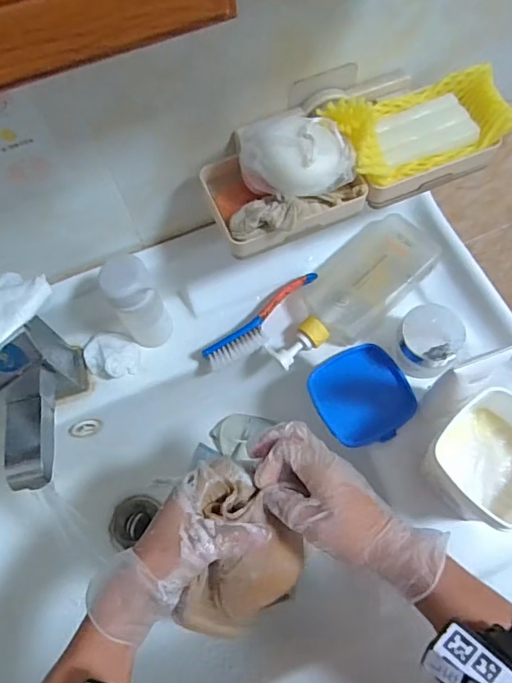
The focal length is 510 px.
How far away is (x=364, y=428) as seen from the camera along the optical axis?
0.517 m

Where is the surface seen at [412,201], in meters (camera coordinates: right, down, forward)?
(0.173, -0.155, 0.566)

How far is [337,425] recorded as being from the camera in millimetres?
521

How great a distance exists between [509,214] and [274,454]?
0.665m

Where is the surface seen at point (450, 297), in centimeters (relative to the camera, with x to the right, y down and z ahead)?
(21.2, -4.8, 55.6)

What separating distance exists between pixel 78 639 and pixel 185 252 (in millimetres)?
358

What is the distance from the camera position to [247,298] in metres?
0.579

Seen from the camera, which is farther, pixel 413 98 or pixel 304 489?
pixel 413 98

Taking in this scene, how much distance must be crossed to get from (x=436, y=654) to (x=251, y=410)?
360mm

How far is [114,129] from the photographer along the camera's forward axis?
1.310 ft

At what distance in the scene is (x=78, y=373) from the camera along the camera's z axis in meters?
0.554

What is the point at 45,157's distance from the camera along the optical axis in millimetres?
400

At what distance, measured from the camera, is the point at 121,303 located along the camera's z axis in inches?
17.83

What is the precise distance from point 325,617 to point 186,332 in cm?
33.0

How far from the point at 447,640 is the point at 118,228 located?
0.433 meters

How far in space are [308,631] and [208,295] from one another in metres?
0.363

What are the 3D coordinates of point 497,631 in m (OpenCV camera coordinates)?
(0.152, 0.183, 0.322)

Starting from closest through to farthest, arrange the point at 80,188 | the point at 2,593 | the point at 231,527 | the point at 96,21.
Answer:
the point at 96,21 → the point at 231,527 → the point at 80,188 → the point at 2,593

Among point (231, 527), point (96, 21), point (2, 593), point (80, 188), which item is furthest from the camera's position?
point (2, 593)

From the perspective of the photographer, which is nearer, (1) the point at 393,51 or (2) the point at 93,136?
(2) the point at 93,136

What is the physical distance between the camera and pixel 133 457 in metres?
0.649

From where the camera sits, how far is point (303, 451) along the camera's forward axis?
1.322 ft

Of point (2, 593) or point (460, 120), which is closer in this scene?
point (460, 120)
